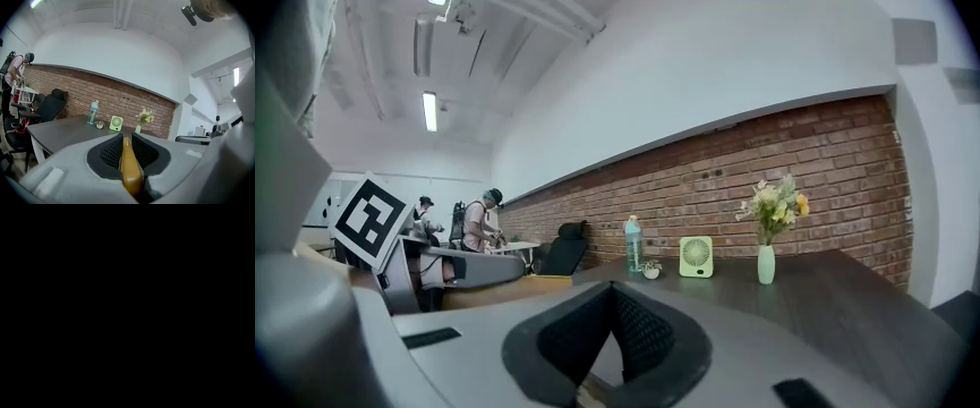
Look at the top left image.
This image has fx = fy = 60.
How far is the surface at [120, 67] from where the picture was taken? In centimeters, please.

92.7 cm

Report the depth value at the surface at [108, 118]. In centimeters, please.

95.7 cm

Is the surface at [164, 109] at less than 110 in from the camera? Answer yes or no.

Yes

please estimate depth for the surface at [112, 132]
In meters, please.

0.620 m

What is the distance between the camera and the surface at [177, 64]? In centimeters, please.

121.1 cm

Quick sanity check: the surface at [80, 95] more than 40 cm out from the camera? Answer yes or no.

Yes

